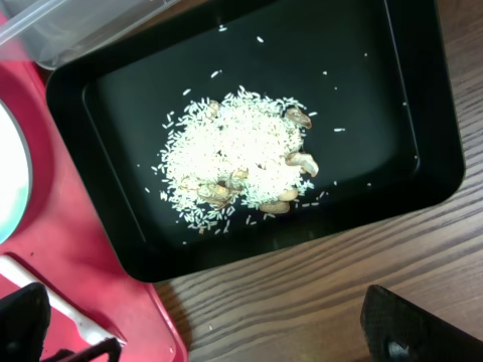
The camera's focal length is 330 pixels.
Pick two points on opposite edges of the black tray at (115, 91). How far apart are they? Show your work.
Real size ≈ 27.3 cm
Edges: (78, 170), (445, 70)
Apparent size = √((445 − 78)² + (170 − 70)²) = 380 px
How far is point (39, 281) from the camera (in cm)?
33.3
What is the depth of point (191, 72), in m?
0.263
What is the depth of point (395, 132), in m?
0.259
